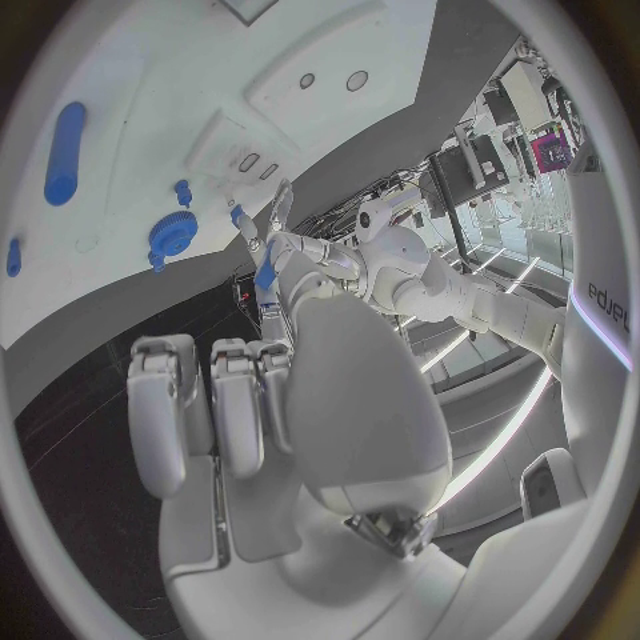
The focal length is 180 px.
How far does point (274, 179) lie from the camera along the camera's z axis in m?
0.206

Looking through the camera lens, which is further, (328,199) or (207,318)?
(207,318)

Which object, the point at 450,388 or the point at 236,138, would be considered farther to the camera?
the point at 450,388

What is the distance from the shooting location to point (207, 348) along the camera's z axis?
0.763m

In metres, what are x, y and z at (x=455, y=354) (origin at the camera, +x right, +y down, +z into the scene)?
(2.931, 0.570, 3.040)

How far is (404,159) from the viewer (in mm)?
366

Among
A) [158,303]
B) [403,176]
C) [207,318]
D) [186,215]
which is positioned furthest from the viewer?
[207,318]

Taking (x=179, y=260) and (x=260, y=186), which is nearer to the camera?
(x=260, y=186)

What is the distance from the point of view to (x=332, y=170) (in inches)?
11.18

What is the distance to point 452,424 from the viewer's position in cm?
227.5

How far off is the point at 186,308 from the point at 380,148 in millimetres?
882

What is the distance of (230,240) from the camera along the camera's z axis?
32.0 centimetres

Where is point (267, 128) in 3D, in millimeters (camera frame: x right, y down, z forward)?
(-42, -137, 123)

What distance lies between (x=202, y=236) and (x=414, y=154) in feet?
1.659

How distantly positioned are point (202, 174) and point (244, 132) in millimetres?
49

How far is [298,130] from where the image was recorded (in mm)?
141

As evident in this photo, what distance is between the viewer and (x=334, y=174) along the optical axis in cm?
30.3

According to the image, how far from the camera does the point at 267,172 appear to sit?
0.182 meters

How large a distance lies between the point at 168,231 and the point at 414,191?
34.34 inches

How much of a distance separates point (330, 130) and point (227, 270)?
0.448 meters

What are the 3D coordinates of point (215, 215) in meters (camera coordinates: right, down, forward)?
(-0.137, -0.116, 0.210)

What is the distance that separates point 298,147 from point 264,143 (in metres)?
0.050

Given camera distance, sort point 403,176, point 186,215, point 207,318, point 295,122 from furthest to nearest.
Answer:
point 207,318
point 403,176
point 186,215
point 295,122
